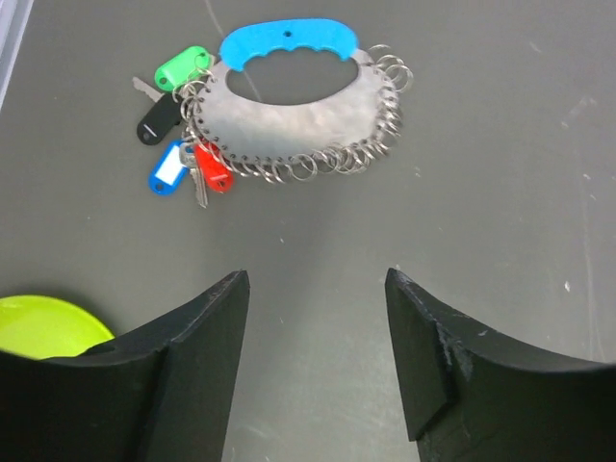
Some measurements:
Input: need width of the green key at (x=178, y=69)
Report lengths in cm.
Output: 2.0
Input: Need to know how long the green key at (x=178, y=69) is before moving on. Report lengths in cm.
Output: 4.9
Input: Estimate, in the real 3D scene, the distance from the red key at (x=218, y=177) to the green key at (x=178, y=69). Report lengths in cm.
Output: 9.5
